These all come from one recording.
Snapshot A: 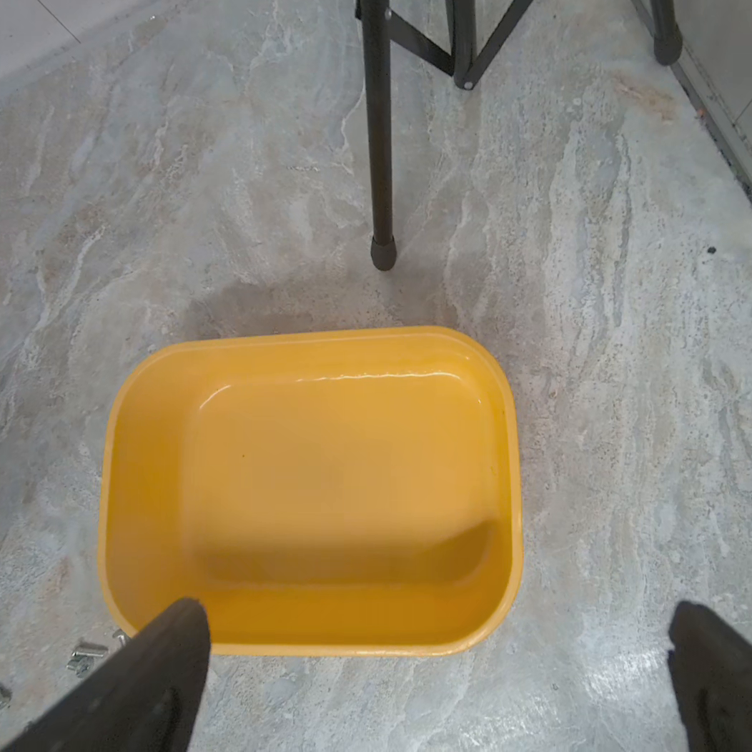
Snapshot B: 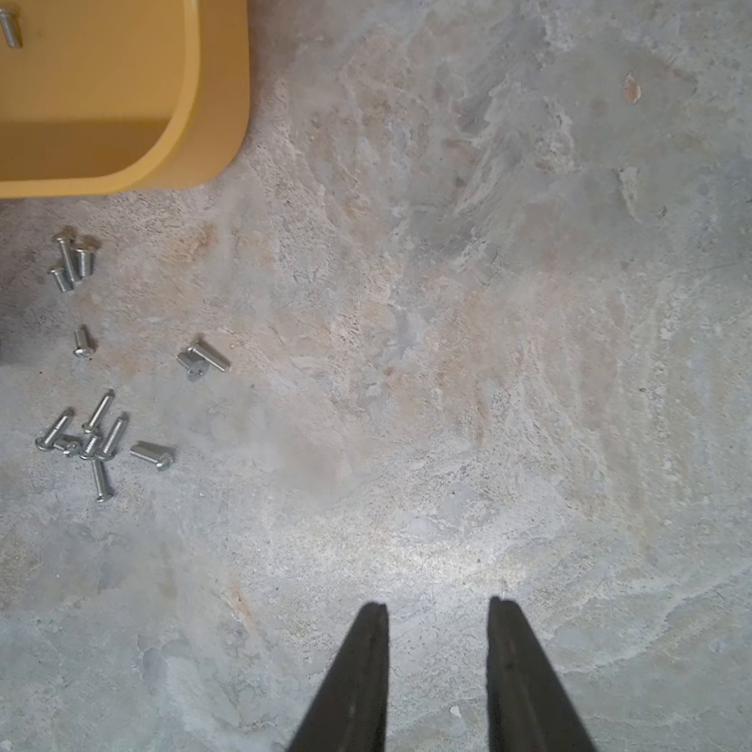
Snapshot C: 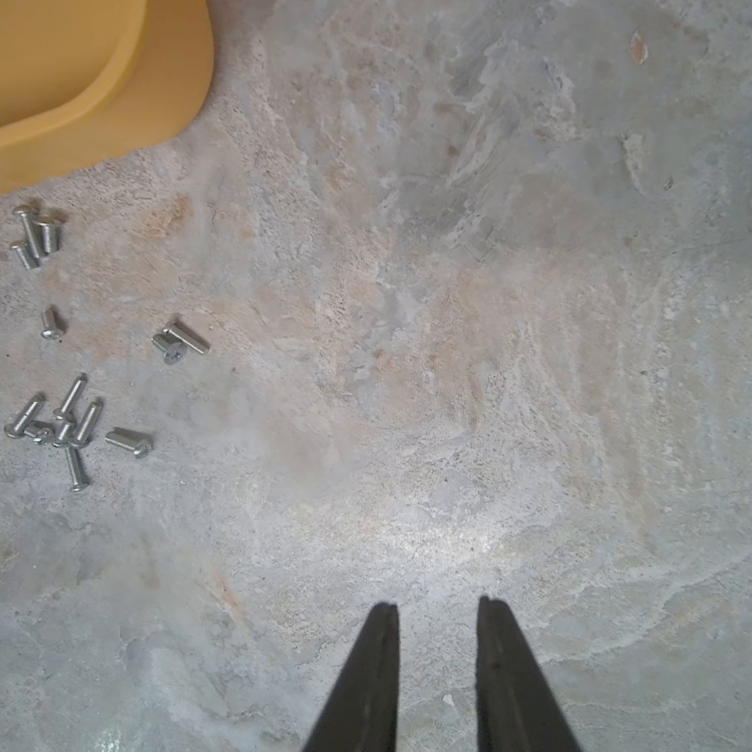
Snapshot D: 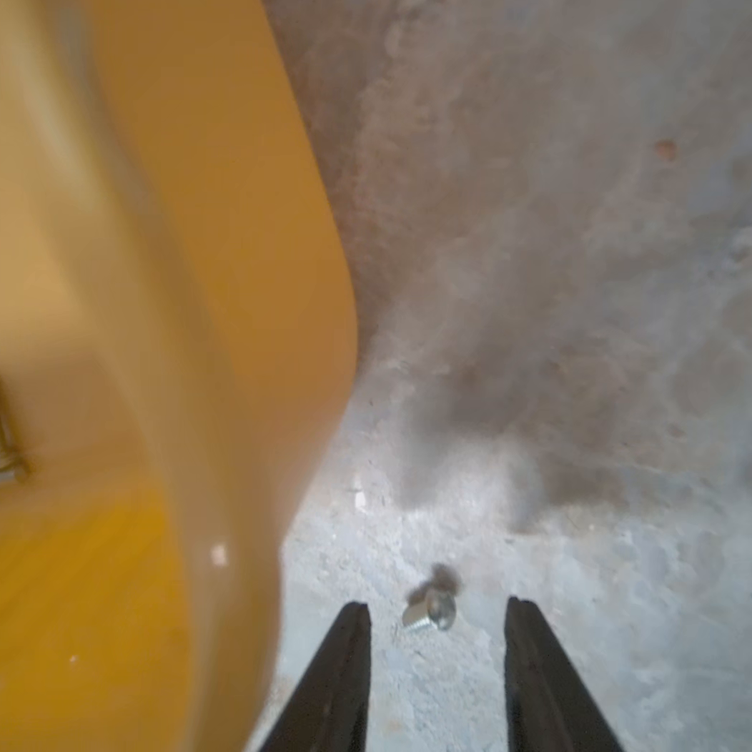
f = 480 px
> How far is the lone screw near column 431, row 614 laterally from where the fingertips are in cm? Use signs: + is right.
-0.2
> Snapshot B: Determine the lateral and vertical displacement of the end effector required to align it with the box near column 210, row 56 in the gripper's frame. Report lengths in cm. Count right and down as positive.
[-8.9, -9.9]
